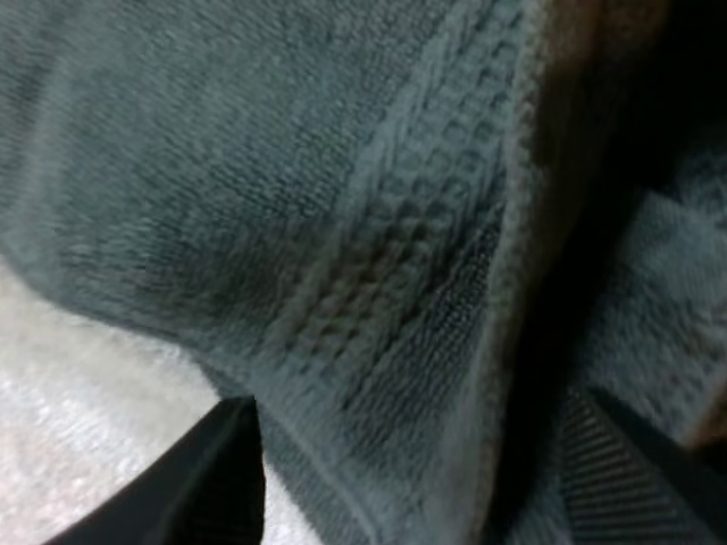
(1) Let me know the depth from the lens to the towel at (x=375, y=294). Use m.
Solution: About 0.154 metres.
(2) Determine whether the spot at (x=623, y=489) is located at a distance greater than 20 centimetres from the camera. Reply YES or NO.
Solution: NO
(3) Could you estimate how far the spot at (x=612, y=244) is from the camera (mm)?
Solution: The camera is 136 millimetres from the spot at (x=612, y=244).
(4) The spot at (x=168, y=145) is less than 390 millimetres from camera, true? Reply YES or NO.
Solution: YES
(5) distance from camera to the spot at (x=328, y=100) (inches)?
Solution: Close to 6.2 inches.
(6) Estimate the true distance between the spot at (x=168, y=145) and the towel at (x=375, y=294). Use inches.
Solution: Roughly 2.6 inches in a straight line.
